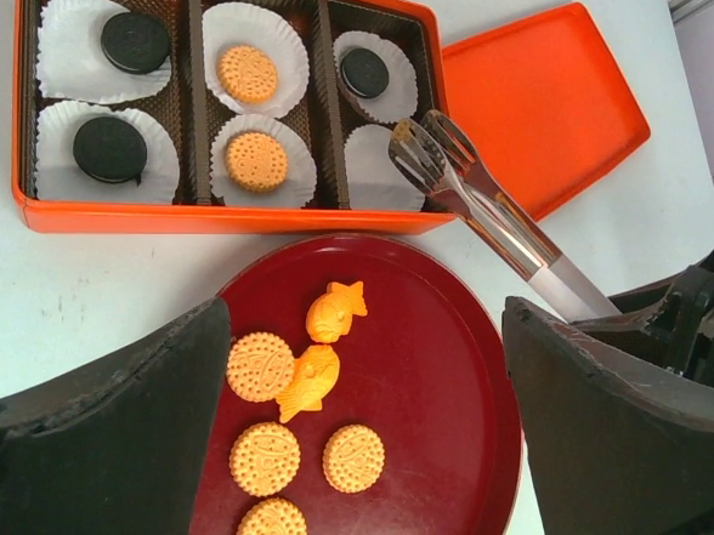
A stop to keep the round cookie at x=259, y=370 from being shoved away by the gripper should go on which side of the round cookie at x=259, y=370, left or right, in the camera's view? Left.
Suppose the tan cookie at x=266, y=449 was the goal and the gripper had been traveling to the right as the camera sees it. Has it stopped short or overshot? Overshot.
